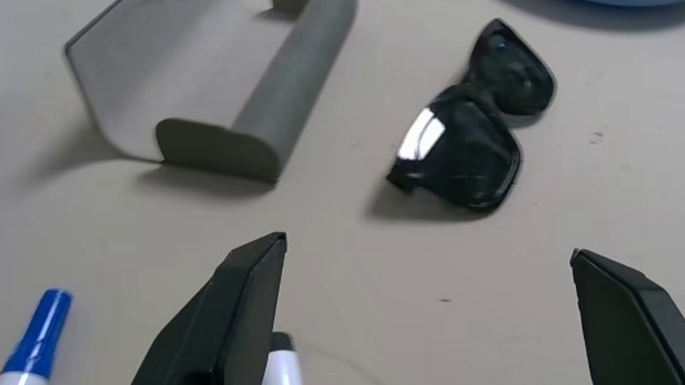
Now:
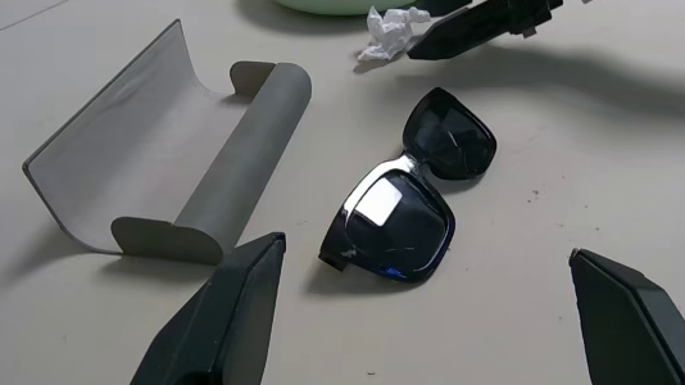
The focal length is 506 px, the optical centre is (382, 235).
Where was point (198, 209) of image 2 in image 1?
[255, 116]
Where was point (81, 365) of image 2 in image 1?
[127, 273]
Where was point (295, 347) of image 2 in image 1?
[360, 269]
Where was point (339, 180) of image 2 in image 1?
[392, 105]
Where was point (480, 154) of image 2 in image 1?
[541, 92]
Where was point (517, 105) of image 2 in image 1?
[573, 47]
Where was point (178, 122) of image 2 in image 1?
[214, 31]
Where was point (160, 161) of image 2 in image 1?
[197, 69]
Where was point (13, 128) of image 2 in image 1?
[24, 23]
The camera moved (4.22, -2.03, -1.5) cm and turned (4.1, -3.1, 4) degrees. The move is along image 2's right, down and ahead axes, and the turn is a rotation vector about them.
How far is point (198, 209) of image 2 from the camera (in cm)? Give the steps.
Same point in image 1: (255, 116)
Lens distortion: small
Without the rotation = (255, 116) rotated by (-4.1, 3.1, -4) degrees = (279, 163)
Shift in x = 279 − 198 = 81 px
Pixels from centre = 279 − 382 = -103 px
Depth = (focal length × move right − pixels from centre × move ahead) ÷ shift = (506 × 4.22 − (-103) × (-1.5)) ÷ 81 = (2135.32 − 154.5) ÷ 81 = 1980.82 ÷ 81 = 24.5 cm
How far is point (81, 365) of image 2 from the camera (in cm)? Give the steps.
Same point in image 1: (127, 273)
Lens distortion: small
Without the rotation = (127, 273) rotated by (-4.1, 3.1, -4) degrees = (163, 325)
Shift in x = 163 − 81 = 82 px
Pixels from centre = 163 − 382 = -219 px
Depth = (focal length × move right − pixels from centre × move ahead) ÷ shift = (506 × 4.22 − (-219) × (-1.5)) ÷ 82 = (2135.32 − 328.5) ÷ 82 = 1806.82 ÷ 82 = 22.0 cm
